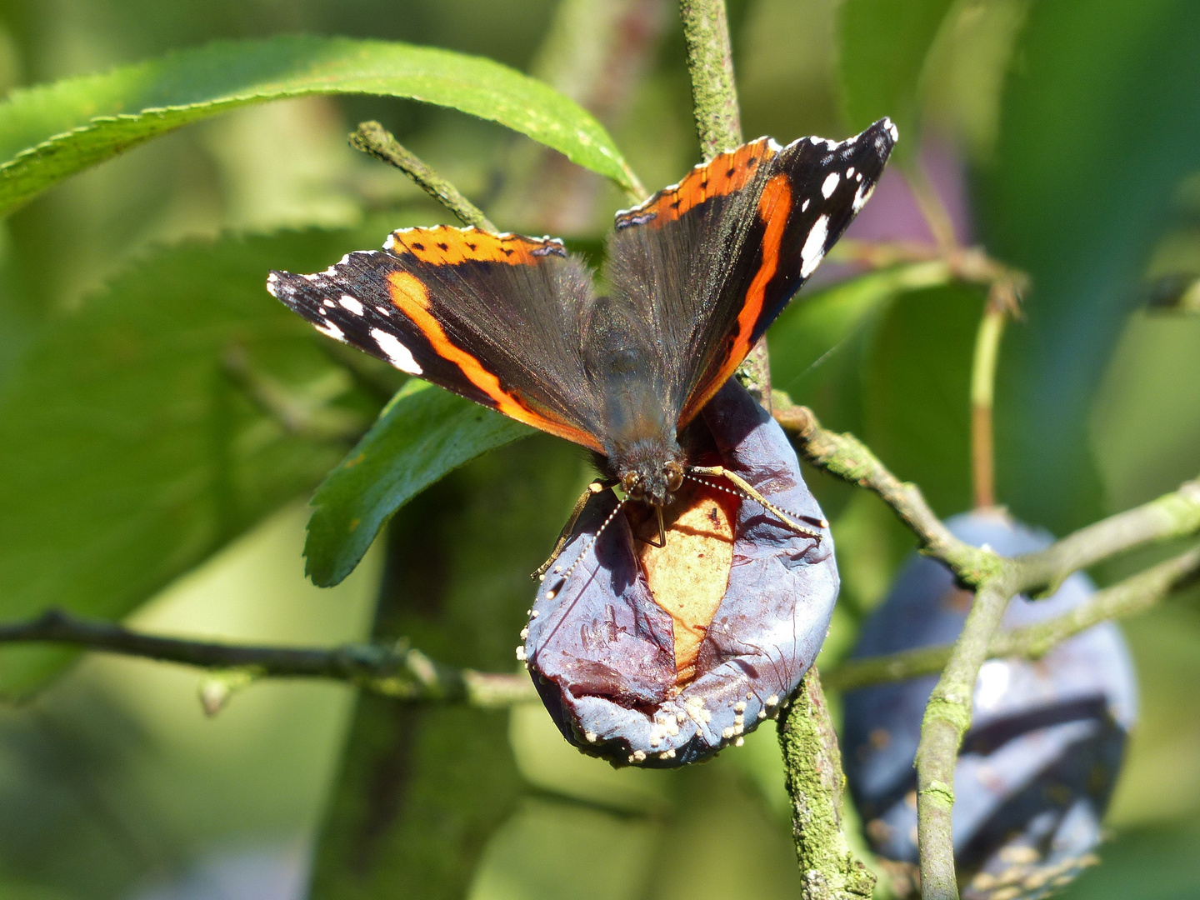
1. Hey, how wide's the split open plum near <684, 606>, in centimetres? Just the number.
3.1
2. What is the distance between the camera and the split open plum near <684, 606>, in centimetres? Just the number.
15.7
